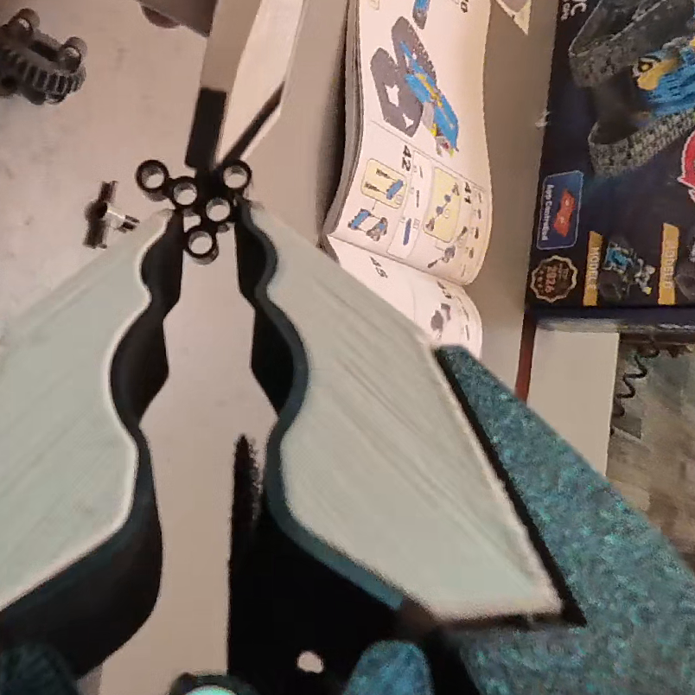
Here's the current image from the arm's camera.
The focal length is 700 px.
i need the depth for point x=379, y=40 Approximately 34.2 cm.
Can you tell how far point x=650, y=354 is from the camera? The camera is 291.6 cm from point x=650, y=354.
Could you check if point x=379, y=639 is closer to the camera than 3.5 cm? nope
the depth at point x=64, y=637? It's about 6.7 cm away.
